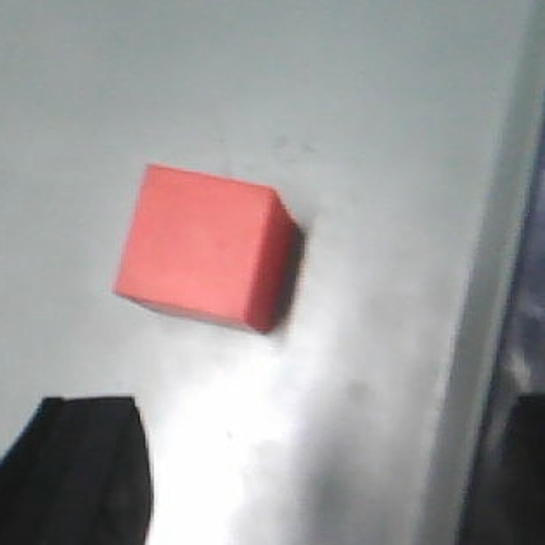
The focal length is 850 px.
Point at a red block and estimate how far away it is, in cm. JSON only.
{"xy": [201, 244], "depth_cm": 21.4}
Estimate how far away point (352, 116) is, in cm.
25.7
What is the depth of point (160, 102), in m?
0.262
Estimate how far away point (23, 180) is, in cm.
25.8
